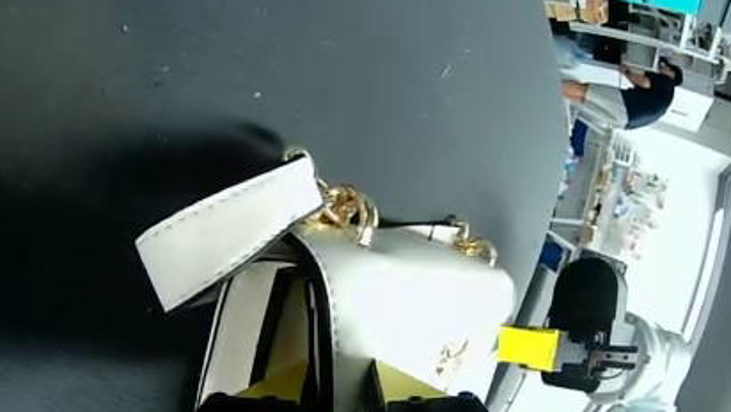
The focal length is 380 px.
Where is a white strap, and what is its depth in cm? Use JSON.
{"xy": [194, 247], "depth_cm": 8.5}
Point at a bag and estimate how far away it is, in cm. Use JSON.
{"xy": [329, 288], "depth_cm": 10.0}
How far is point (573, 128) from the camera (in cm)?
369.5
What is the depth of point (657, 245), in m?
3.430
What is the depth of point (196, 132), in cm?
9.6
